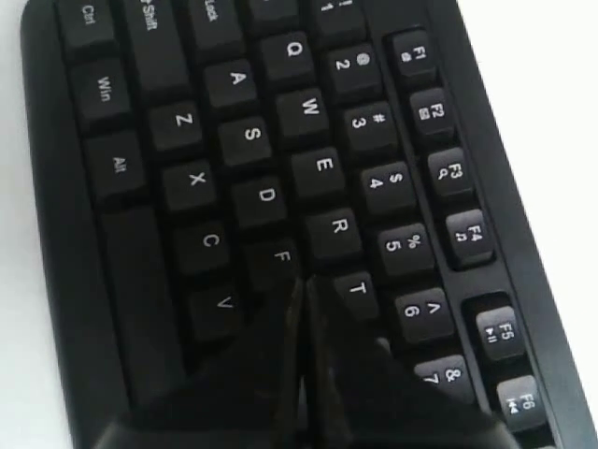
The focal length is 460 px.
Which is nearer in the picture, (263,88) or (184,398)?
(184,398)

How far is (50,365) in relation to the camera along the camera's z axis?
0.140 metres

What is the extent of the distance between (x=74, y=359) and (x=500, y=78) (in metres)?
0.159

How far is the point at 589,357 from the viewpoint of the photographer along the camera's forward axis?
0.470ft

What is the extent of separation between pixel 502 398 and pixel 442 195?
5.6 cm

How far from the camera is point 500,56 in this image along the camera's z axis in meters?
0.158

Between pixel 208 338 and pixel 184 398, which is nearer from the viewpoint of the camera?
pixel 184 398

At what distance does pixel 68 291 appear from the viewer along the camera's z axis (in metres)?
0.133

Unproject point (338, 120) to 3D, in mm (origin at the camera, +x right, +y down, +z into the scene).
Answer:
(12, -25, 136)

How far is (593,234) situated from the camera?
0.149 m

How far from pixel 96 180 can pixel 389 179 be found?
0.278 feet

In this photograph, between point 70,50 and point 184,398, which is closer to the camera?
point 184,398

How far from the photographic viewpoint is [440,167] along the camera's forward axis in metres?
0.134

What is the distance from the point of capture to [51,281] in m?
0.135

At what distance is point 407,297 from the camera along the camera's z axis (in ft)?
0.421

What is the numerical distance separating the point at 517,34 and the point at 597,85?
3.2cm

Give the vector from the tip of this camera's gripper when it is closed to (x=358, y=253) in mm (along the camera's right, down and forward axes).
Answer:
(16, -20, 11)

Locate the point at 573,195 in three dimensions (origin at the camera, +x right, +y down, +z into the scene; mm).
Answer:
(89, -3, 151)

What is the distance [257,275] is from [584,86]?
4.96 inches

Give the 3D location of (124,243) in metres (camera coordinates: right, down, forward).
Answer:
(-0.049, 0.011, 0.132)

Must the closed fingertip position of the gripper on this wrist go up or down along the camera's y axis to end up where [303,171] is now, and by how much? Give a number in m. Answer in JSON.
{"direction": "up", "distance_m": 0.043}

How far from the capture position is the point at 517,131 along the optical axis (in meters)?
0.154

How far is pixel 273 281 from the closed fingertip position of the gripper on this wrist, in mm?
18

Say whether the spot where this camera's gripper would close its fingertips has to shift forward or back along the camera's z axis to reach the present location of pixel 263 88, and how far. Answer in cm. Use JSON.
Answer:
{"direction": "forward", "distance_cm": 1.9}

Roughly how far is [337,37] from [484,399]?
111 mm
